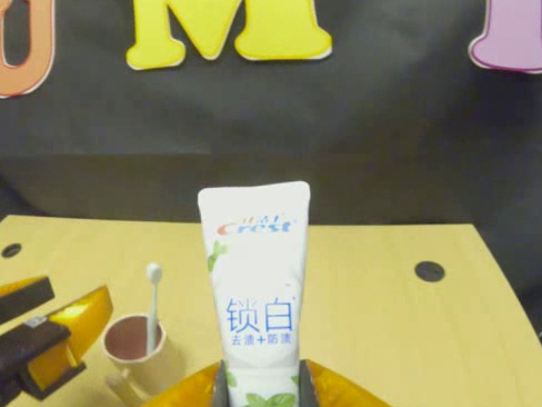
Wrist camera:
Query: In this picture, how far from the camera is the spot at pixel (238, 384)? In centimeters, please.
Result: 11 centimeters
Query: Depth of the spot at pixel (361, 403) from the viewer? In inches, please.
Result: 4 inches
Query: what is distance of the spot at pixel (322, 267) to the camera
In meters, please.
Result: 0.58 meters
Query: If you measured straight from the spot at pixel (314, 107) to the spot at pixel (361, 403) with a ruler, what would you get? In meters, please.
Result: 0.55 meters
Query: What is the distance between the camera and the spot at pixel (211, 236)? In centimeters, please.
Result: 12 centimeters
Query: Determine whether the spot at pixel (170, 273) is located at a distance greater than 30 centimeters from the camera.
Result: Yes
